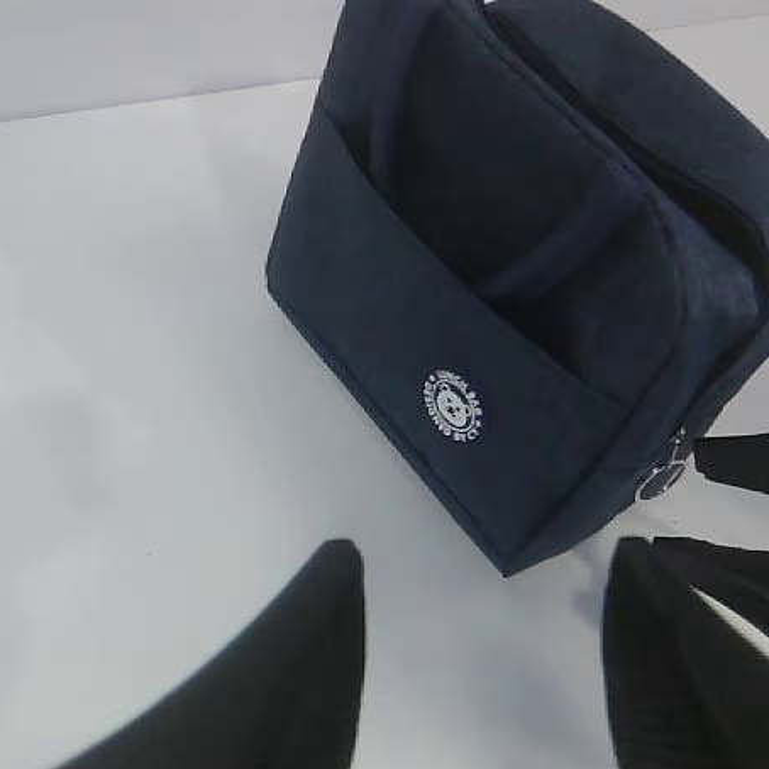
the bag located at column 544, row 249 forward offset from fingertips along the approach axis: 19.7 centimeters
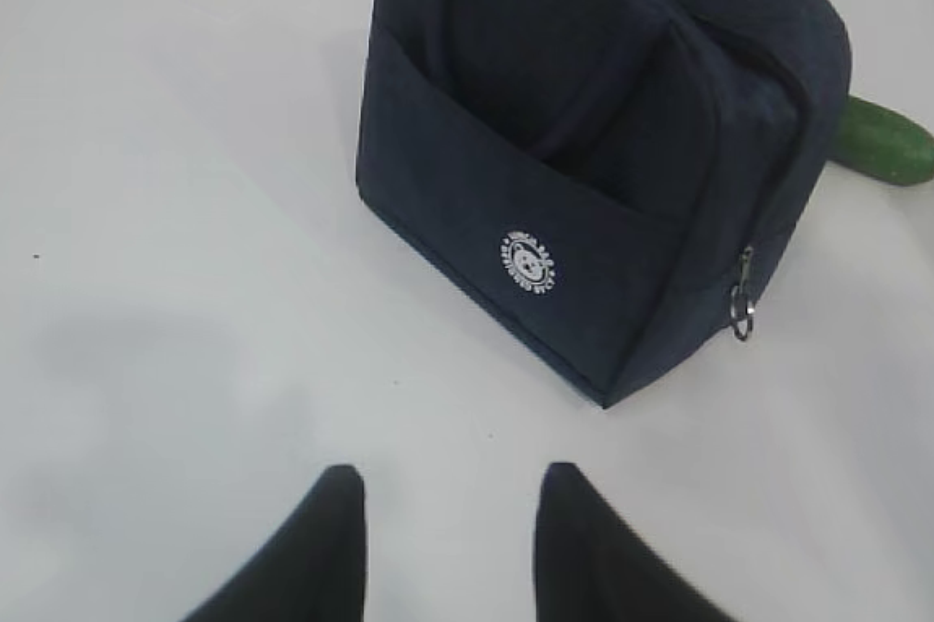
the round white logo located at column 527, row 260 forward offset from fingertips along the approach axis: 26.6 centimeters
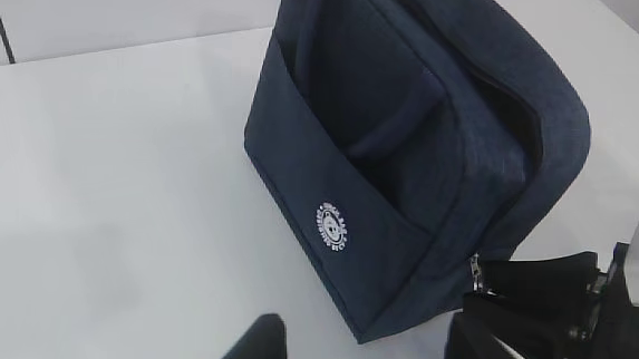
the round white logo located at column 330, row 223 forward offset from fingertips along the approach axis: 24.4 centimeters
